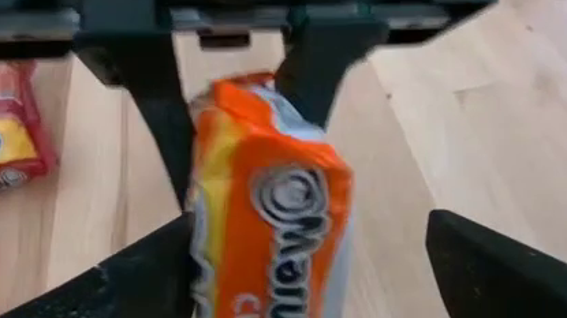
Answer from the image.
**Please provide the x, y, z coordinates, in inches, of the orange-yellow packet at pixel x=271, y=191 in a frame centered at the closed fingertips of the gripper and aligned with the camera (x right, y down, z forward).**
(-0.4, -0.4, -1.0)

